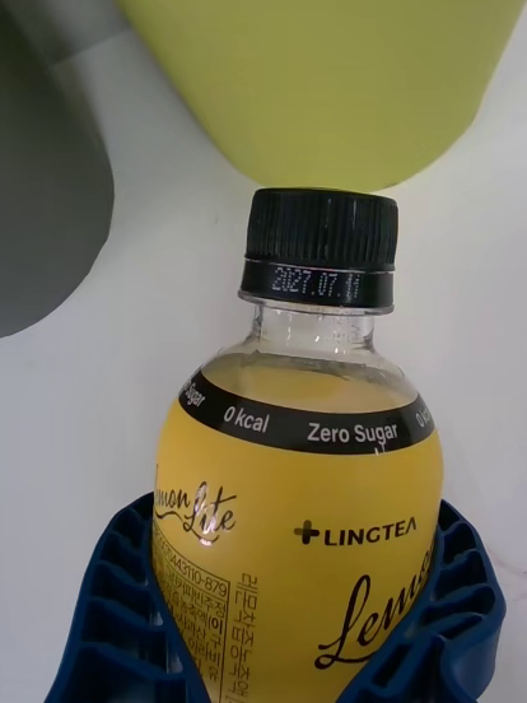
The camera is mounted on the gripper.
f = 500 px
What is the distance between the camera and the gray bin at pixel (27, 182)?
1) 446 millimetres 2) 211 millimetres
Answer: 2
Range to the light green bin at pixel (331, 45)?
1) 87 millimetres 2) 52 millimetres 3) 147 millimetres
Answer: 3
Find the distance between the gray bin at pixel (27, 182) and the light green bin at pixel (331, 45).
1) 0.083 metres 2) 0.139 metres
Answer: 2
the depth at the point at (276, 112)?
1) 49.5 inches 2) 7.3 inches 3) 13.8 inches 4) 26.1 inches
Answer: 2
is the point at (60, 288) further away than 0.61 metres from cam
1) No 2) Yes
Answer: 1
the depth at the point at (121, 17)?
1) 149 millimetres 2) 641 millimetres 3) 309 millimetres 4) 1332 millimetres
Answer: 3
